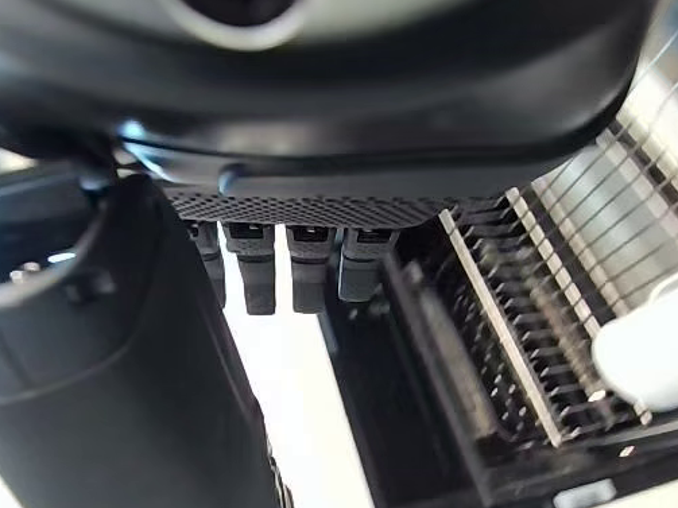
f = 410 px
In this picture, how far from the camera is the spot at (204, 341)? Around 6.2 cm.
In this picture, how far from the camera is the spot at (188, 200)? Around 8.0 cm.
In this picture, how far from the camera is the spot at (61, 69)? Around 4.4 cm.
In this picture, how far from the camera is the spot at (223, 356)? Around 6.6 cm.
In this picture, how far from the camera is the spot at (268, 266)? Around 16.1 cm.
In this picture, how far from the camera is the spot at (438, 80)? Around 5.2 cm.
